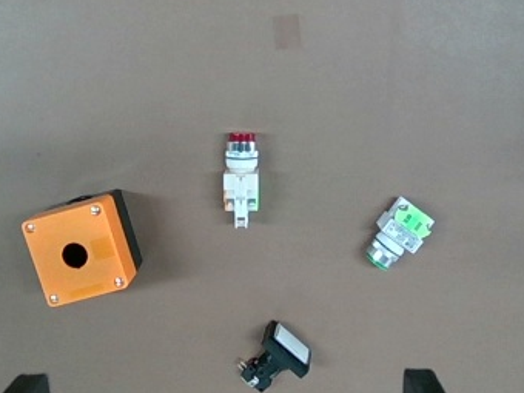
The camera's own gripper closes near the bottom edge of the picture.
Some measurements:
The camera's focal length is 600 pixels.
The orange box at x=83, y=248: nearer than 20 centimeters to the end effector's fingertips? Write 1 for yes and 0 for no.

0

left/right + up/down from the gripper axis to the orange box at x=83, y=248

left 14.9 centimeters; down 4.5 centimeters

